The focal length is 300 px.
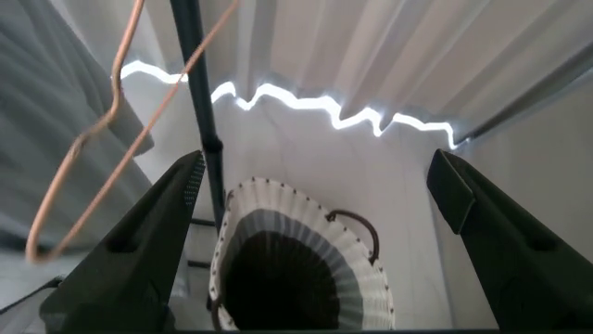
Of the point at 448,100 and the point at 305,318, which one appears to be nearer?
the point at 305,318

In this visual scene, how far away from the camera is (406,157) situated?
1328 mm

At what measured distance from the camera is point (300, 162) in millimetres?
1225

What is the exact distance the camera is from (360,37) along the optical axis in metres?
1.014

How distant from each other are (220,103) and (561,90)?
3.890ft

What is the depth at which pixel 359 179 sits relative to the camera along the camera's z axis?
4.075 feet

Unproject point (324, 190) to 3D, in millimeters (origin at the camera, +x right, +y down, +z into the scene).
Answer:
(126, 93, 1196)

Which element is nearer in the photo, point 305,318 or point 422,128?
point 305,318

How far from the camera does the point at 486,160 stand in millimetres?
1076

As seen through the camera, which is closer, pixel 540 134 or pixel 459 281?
pixel 540 134

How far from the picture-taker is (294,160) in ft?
4.007

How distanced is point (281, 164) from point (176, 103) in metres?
0.502

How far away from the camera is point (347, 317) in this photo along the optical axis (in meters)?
0.820

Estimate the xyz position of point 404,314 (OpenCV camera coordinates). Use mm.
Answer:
(398, 527, 1065)

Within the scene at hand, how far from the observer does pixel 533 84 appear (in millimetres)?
1073

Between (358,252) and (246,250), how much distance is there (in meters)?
0.380

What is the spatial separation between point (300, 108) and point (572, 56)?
94.8 cm

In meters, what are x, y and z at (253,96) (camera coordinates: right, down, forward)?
(-0.165, -0.297, 1.255)

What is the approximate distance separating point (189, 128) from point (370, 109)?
773mm

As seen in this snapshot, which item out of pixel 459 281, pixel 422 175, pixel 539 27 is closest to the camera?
pixel 539 27

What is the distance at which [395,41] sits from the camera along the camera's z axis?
980 millimetres

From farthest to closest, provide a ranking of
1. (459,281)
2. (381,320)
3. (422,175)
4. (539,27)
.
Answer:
(422,175), (459,281), (539,27), (381,320)

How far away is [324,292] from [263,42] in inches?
33.55
